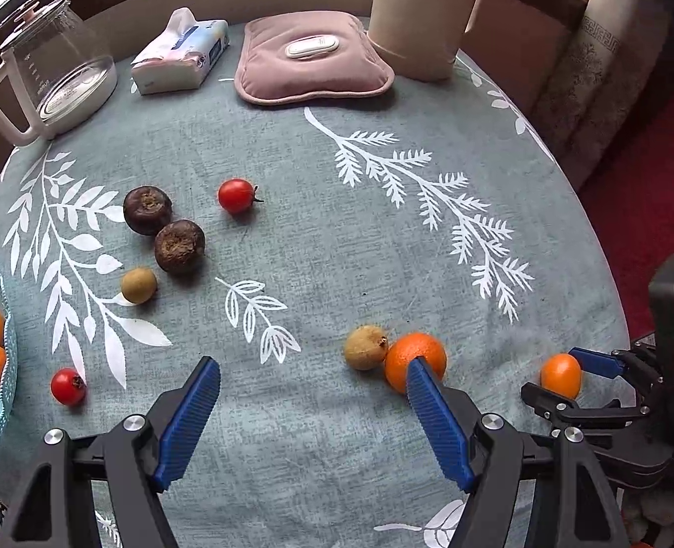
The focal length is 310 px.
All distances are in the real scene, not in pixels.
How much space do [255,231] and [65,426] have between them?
228 millimetres

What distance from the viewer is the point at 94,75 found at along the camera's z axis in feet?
0.880

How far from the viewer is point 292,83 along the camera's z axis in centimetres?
26.5

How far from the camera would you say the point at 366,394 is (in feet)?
0.616

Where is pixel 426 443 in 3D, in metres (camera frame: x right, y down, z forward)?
(0.061, 0.111, 0.174)

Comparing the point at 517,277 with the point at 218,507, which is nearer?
the point at 218,507

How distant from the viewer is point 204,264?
21.2cm

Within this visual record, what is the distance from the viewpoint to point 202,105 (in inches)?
10.72

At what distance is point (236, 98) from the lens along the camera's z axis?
0.280 meters

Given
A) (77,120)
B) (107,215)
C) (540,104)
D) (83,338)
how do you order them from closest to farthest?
(83,338), (107,215), (77,120), (540,104)

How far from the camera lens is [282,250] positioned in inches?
8.72

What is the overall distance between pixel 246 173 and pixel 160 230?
88 mm

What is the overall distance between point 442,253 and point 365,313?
80mm

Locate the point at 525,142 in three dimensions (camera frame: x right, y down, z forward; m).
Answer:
(0.231, -0.158, 0.294)

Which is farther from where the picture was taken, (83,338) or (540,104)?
(540,104)

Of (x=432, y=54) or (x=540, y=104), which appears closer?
(x=432, y=54)

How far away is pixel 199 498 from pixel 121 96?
1.547 feet

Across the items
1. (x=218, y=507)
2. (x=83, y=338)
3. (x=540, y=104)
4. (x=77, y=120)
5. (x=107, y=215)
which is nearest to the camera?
(x=218, y=507)

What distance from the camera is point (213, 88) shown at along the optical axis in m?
0.290

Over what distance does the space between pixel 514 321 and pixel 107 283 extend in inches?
13.00

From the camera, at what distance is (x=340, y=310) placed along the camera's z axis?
8.19 inches

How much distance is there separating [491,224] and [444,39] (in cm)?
24.5

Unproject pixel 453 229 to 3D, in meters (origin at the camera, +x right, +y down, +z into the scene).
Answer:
(0.097, -0.037, 0.240)
